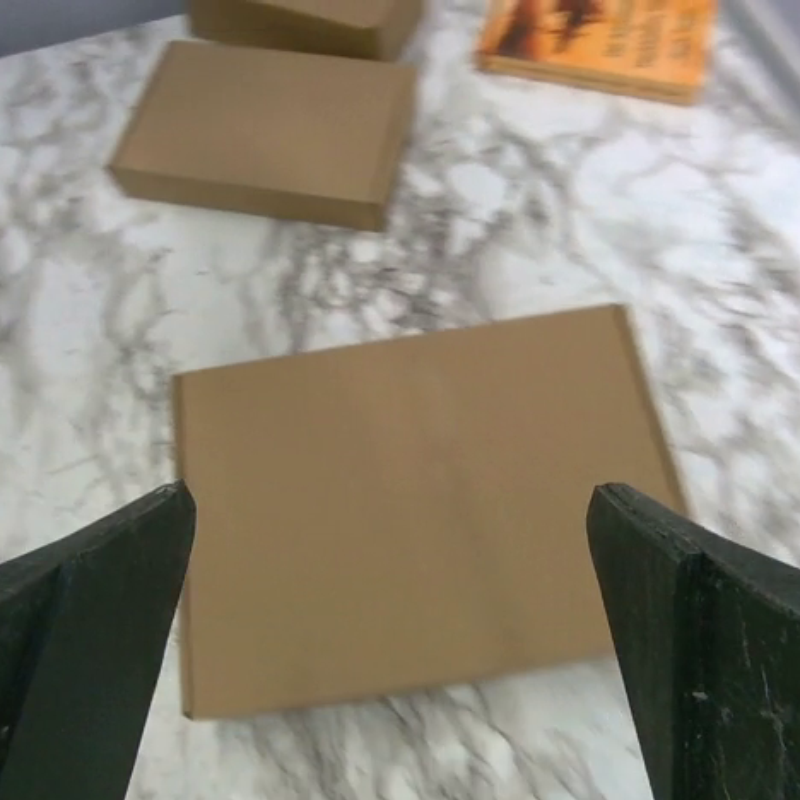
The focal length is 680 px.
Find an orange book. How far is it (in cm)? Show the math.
Location: (624, 47)
Edges: (477, 52), (708, 52)
Span in pixels = 708 - 477 = 231 px
Real span ≈ 17.8 cm
Depth = focal length * real span / span in pixels = 680 * 17.8 / 231 = 52.4 cm
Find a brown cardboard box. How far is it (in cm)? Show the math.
Location: (392, 491)
Edges: (392, 341), (446, 682)
Span in pixels = sqrt((446 - 392)^2 + (682 - 341)^2) = 345 px
Real span ≈ 18.1 cm
Depth = focal length * real span / span in pixels = 680 * 18.1 / 345 = 35.7 cm
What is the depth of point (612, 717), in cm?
36.0
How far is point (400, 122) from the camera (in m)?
0.49
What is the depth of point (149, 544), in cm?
12.4
